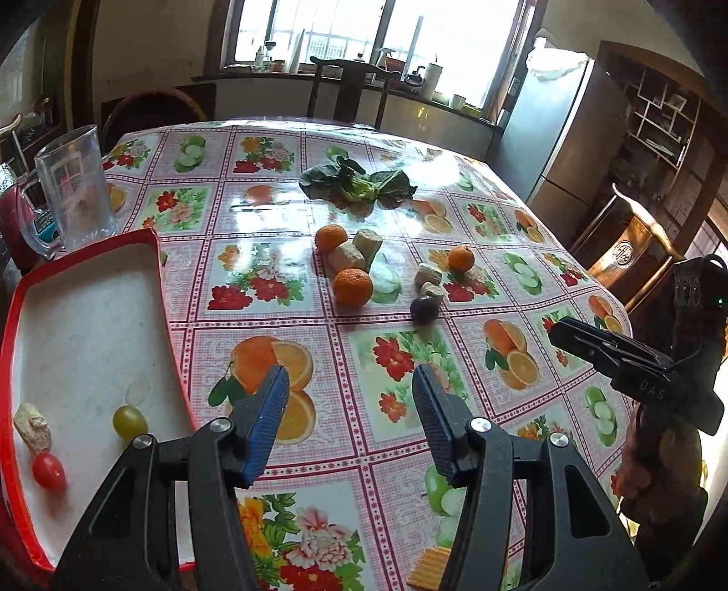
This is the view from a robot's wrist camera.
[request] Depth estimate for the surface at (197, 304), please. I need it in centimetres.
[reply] 23.0 centimetres
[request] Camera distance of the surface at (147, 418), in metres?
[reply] 0.151 metres
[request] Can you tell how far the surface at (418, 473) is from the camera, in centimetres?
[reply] 17.3 centimetres
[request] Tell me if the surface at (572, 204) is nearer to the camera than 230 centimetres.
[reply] Yes
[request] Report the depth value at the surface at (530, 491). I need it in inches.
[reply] 2.2 inches
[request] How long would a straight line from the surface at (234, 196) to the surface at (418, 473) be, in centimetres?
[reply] 38.1 centimetres
